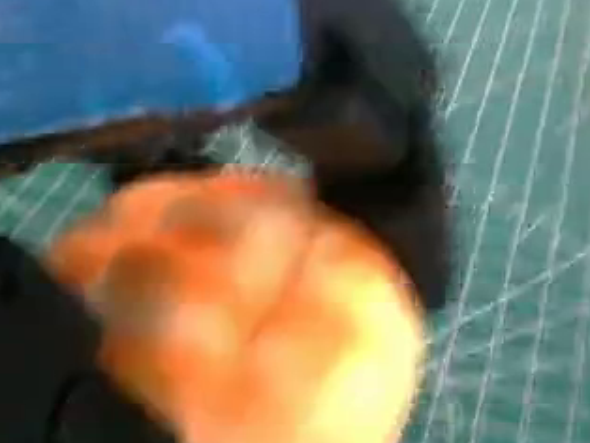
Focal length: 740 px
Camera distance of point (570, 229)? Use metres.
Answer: 0.194 m
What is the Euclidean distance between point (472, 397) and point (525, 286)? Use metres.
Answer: 0.035 m
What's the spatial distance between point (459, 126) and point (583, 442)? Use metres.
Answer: 0.106 m
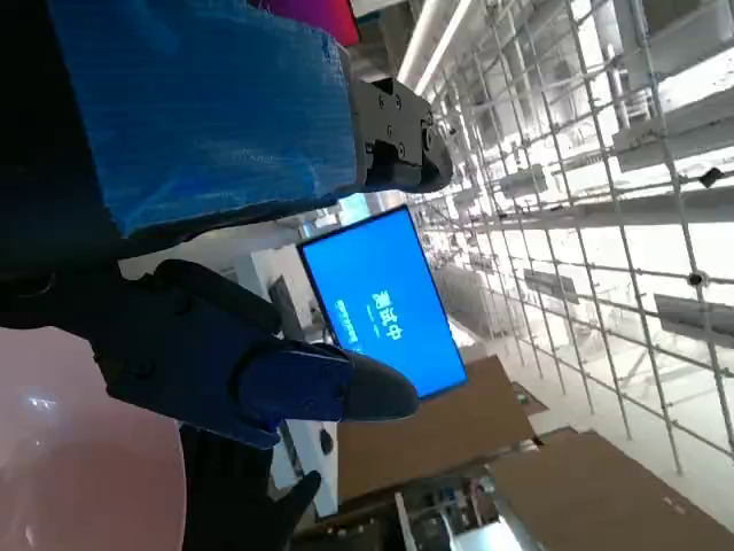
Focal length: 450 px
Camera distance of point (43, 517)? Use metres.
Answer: 0.298 m
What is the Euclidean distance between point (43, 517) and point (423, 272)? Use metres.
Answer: 1.170 m
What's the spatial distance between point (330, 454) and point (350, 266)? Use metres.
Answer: 0.574 m
